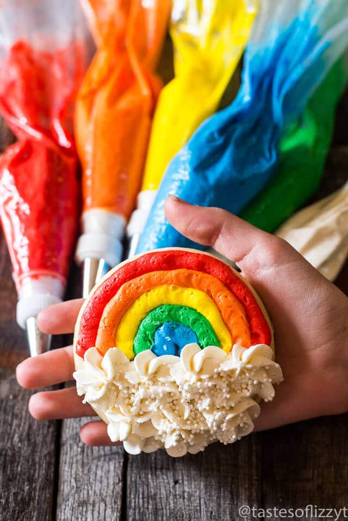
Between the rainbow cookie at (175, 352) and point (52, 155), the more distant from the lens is point (52, 155).
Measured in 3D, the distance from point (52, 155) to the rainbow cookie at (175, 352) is 126 mm.
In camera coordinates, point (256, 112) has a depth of 402 mm.
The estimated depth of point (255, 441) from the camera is 368 mm.
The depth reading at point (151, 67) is 436 mm.
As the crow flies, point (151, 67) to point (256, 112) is 68 mm.
